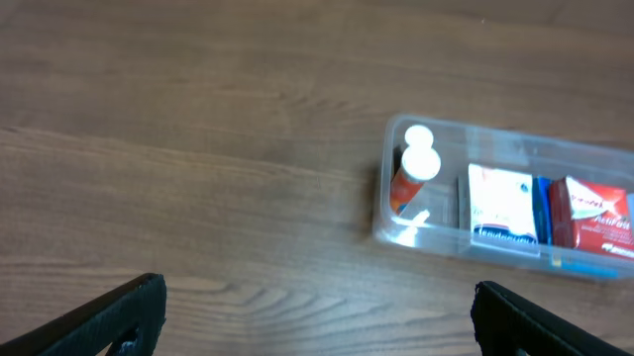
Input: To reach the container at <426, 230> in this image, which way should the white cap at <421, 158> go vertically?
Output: down
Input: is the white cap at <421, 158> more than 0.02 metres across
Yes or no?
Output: yes
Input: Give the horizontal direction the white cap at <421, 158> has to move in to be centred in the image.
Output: left
